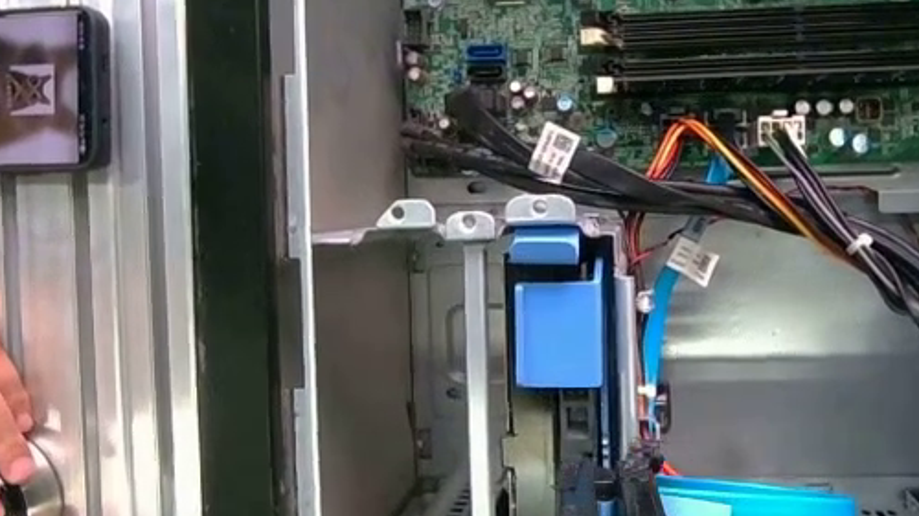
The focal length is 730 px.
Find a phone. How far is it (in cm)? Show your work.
Position in the image: (43, 59)
Edges: (41, 10), (41, 171)
Apparent size = 171 - 10 = 161 px
Actual size ≈ 7.8 cm
Distance = focal length * actual size / apparent size = 730 * 7.8 / 161 = 35.4 cm
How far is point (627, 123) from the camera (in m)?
0.315
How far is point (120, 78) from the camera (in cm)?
35.8
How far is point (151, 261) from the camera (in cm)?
35.9
